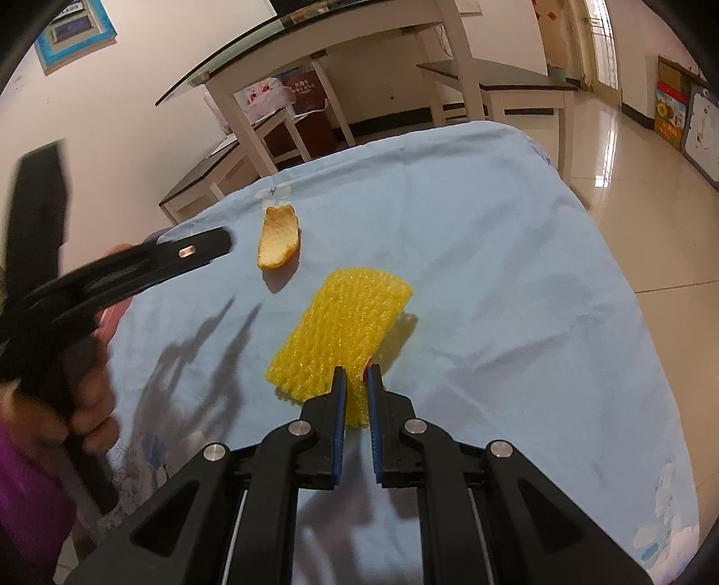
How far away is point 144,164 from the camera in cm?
77.2

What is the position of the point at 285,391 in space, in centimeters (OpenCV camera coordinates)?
(-3.8, 4.5, 13.7)

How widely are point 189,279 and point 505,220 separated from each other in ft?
1.009

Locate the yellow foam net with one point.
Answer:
[342, 329]

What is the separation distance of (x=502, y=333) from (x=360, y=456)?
8.9 cm

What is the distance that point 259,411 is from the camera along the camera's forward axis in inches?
5.70

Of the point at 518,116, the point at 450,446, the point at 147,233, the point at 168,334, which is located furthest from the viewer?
the point at 518,116

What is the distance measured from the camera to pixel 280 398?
0.145 metres

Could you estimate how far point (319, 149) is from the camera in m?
1.573

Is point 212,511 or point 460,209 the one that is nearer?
point 212,511

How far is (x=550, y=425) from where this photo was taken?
88 millimetres

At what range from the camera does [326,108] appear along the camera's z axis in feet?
4.580

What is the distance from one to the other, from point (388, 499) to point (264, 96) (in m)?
1.647

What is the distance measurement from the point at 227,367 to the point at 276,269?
87 millimetres

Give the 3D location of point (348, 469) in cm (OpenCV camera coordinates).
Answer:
(-0.4, 7.4, 11.0)

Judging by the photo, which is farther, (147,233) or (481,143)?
(147,233)

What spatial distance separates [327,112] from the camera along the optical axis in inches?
55.98

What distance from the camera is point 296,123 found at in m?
1.398
